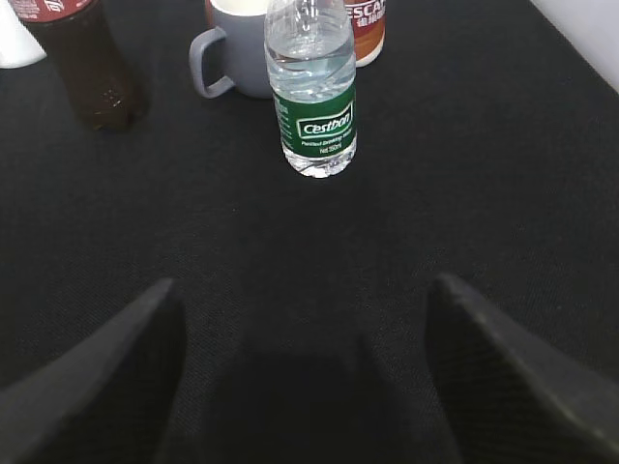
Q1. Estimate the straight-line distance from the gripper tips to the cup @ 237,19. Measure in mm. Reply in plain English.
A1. The Euclidean distance from the gripper fingertips to the cup @ 237,19 is 230 millimetres.

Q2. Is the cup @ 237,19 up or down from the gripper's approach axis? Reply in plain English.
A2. In gripper coordinates, pointing straight at the cup @ 237,19 requires the gripper to move up.

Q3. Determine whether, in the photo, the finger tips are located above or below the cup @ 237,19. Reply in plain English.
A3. The finger tips appear below the cup @ 237,19 in the photo.

